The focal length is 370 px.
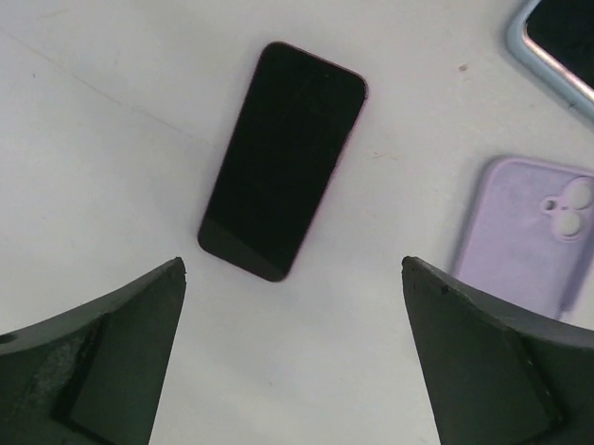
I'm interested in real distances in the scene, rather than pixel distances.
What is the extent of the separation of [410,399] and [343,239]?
131mm

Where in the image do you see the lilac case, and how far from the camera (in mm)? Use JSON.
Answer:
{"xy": [526, 230], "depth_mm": 231}

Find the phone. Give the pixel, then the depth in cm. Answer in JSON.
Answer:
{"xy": [284, 160], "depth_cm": 24.3}

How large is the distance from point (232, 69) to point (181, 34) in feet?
0.13

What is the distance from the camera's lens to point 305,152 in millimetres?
239

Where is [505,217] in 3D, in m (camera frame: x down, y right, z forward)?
(-0.003, 0.133, 0.232)

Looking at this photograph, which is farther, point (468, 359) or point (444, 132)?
point (444, 132)

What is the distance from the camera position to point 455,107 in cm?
22.4

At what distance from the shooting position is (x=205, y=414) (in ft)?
0.99

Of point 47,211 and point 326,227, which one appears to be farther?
point 47,211

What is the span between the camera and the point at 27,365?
0.06 meters

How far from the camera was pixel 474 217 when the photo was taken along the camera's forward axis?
0.772 ft

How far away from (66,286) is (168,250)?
0.10 m

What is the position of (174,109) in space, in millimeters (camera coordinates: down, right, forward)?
(-77, -84, 253)

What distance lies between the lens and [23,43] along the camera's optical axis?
0.26 meters

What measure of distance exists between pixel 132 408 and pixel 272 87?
19.3cm

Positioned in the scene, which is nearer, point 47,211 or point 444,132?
point 444,132

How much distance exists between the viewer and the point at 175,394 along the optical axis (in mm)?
303

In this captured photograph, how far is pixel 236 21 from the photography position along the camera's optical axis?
0.23 metres
